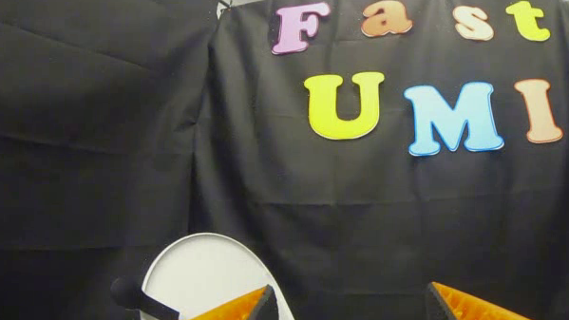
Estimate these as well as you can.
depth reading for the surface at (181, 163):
124.6 centimetres
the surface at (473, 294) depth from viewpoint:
89.3 centimetres
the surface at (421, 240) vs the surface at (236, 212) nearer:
The surface at (421, 240)
